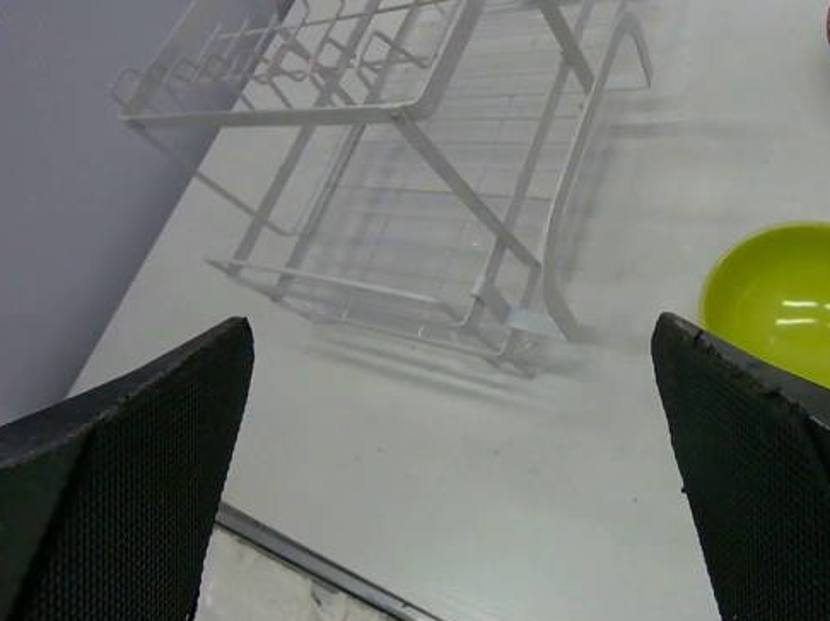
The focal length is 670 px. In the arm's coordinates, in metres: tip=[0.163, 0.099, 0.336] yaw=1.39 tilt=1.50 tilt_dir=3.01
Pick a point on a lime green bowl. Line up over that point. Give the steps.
Lime green bowl: at (812, 295)
Spot straight below the gripper: (748, 542)
Gap right in the picture ≈ 0.072 m
Gap up in the picture ≈ 0.129 m
Picture right, in the arm's axes = (cos(yaw), sin(yaw)) = (cos(1.39), sin(1.39)) = (0.180, 0.984)
Picture up, in the arm's axes = (-sin(yaw), cos(yaw)) = (-0.984, 0.180)
Move = gap right * picture right + gap up * picture up = 0.072 * (0.180, 0.984) + 0.129 * (-0.984, 0.180) = (-0.114, 0.094) m
Target = tip + move = (0.163, 0.099) + (-0.114, 0.094) = (0.049, 0.193) m
Length of the move = sqrt((-0.114)^2 + 0.094^2) = 0.148 m
Lined up already (within 0.02 m)? 0.148 >= 0.02, so no
